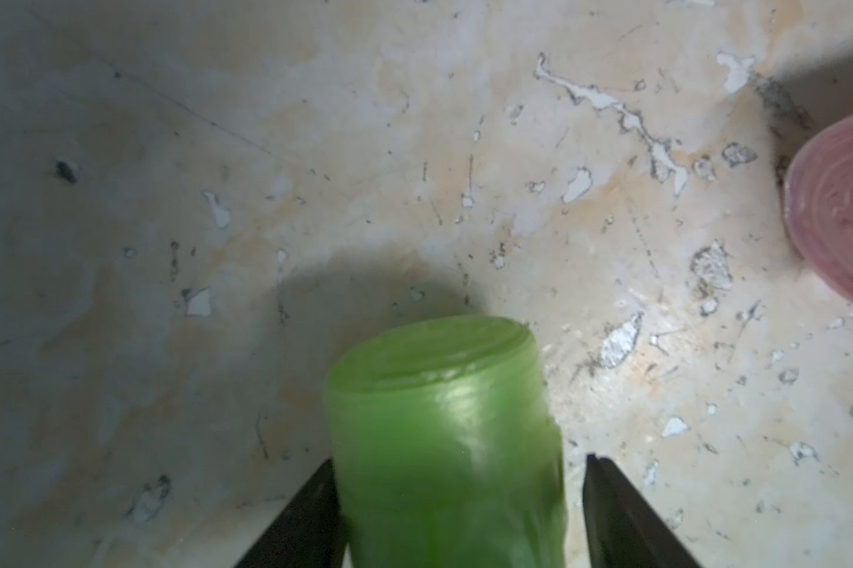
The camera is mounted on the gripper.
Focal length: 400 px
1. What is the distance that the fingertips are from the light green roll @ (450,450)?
approx 1.2 inches
